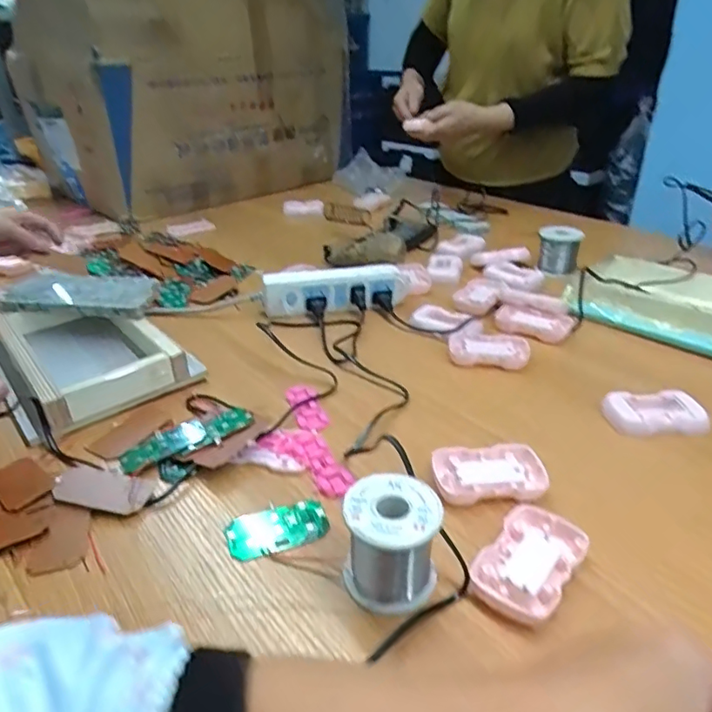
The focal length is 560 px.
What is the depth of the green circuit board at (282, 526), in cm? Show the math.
Endpoints: (227, 543), (327, 515)
Physical size: about 7.7 cm
Size in the image = sqrt((327 - 227)^2 + (543 - 515)^2) = 104 px
Distance = focal length * physical size / size in the image = 560 * 7.7 / 104 = 41.5 cm
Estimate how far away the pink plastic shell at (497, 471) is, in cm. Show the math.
Endpoints: (433, 477), (546, 471)
Physical size: about 9.3 cm
Size in the image = sqrt((546 - 433)^2 + (477 - 471)^2) = 113 px
Distance = focal length * physical size / size in the image = 560 * 9.3 / 113 = 46.1 cm
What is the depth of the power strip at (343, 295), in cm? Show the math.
Endpoints: (261, 296), (407, 285)
Physical size: about 19.7 cm
Size in the image = sqrt((407 - 261)^2 + (296 - 285)^2) = 146 px
Distance = focal length * physical size / size in the image = 560 * 19.7 / 146 = 75.6 cm
